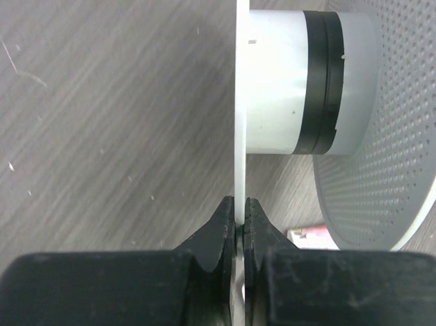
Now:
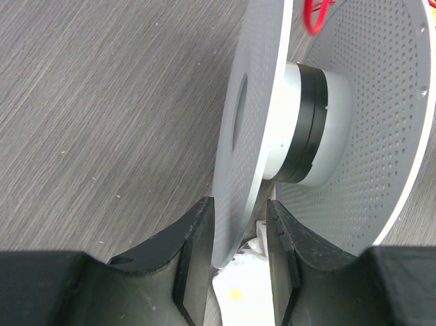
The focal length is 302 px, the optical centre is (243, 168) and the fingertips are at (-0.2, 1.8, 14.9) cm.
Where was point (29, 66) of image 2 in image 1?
[75, 67]
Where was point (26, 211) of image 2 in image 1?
[63, 207]
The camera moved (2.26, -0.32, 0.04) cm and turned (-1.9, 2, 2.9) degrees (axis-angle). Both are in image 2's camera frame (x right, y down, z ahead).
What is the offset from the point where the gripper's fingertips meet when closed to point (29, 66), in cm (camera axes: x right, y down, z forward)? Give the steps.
Same point in image 1: (75, 67)
Lens distortion: small
With the camera's turn undone = (75, 67) rotated by (1.9, -2, -2.9) degrees = (54, 63)
Shift in x = 54 − 29 = 25 px
Pixels from centre = 54 − 243 = -189 px
Depth = (focal length × move right − pixels from centre × move ahead) / shift = (302 × 2.26 − (-189) × 0.04) / 25 = (682.52 − (-7.56)) / 25 = 690.08 / 25 = 27.6 cm
Right of the camera ≈ -19.9 cm
Down from the camera ≈ -9.4 cm
Offset = (right, down, depth) − fingertips = (-19.9, -9.4, 27.6) − (-0.2, 1.8, 14.9) = (-19.7, -11.2, 12.7) cm
Between the fingers? no
